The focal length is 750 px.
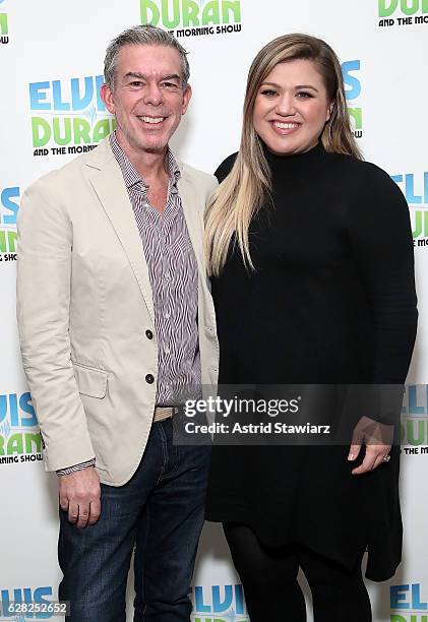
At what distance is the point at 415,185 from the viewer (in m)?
2.19

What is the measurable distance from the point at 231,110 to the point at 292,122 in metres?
0.59

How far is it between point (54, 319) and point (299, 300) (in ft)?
1.70

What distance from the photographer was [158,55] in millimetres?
1627

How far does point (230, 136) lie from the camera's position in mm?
2172

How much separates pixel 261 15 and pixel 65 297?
42.5 inches

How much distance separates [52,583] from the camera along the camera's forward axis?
2.39m

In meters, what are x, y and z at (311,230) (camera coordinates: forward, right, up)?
(1.58, 0.21, 0.17)

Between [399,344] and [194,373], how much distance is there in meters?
0.46

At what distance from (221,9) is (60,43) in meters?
0.47

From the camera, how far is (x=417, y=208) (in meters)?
2.21

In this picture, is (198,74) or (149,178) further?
(198,74)

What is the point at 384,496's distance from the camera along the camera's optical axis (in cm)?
168

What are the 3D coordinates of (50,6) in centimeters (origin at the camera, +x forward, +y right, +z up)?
(212, -46, 86)

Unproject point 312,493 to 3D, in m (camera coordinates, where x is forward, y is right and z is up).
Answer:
(1.65, 0.22, -0.40)

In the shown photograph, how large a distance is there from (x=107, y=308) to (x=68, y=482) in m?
0.38

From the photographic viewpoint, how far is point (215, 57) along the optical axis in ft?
7.03

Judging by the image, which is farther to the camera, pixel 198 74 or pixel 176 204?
pixel 198 74

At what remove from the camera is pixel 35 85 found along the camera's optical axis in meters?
2.15

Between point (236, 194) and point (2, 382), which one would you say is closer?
point (236, 194)

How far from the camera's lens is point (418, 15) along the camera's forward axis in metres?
2.13
